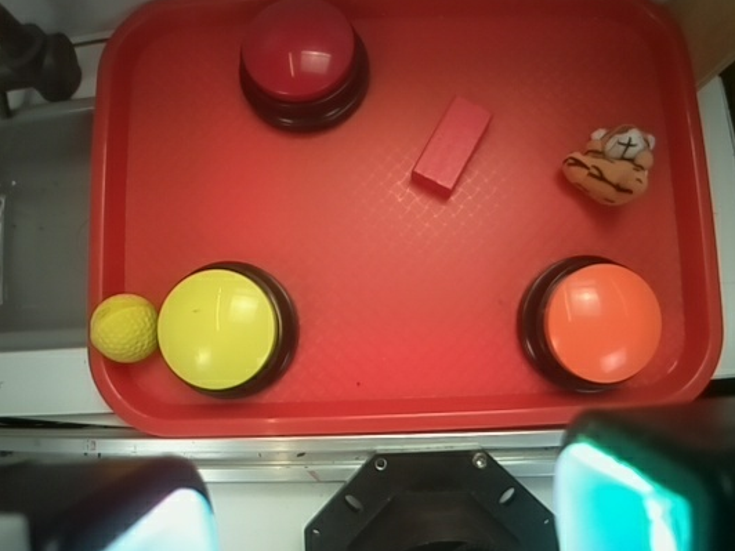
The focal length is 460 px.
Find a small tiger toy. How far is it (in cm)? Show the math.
Position in the image: (612, 166)
Edge pixels: (562, 165), (652, 165)
Size in pixels = 652 - 562 = 90 px
Real size: about 5.2 cm
Depth = focal length * real size / size in pixels = 460 * 5.2 / 90 = 26.6 cm
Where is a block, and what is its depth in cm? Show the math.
Position in the image: (452, 147)
Edge pixels: (427, 191), (474, 104)
Size in pixels = sqrt((474 - 427)^2 + (191 - 104)^2) = 99 px
Real size: about 6.2 cm
Depth = focal length * real size / size in pixels = 460 * 6.2 / 99 = 28.8 cm
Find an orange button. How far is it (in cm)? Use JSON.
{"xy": [604, 323], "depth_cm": 25.6}
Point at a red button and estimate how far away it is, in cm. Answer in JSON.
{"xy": [303, 53], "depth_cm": 26.8}
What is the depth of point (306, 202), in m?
0.29
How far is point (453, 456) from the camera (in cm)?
26.4
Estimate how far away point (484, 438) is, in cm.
27.5
